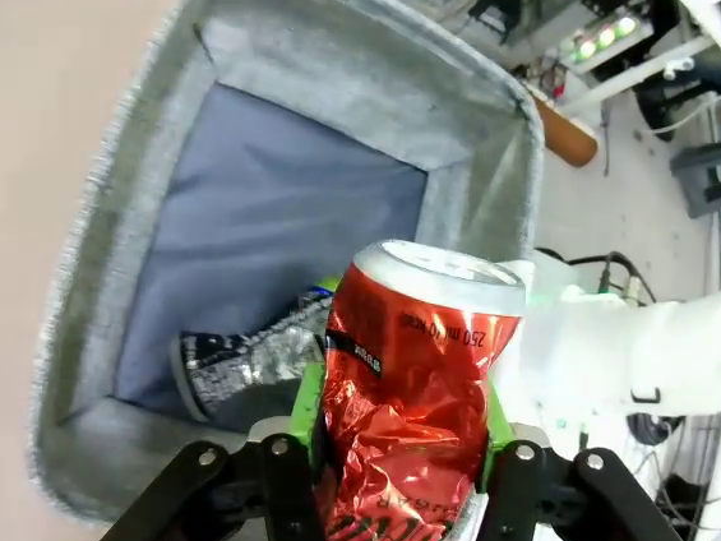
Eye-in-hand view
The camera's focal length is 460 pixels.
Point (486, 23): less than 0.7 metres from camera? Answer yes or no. no
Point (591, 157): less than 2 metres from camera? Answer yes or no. yes
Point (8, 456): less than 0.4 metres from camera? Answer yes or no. yes
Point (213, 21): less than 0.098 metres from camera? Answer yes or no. no
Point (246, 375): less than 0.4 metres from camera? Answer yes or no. yes
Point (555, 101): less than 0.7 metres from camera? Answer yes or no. no
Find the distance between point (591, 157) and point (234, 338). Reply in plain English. roughly 1.711 metres
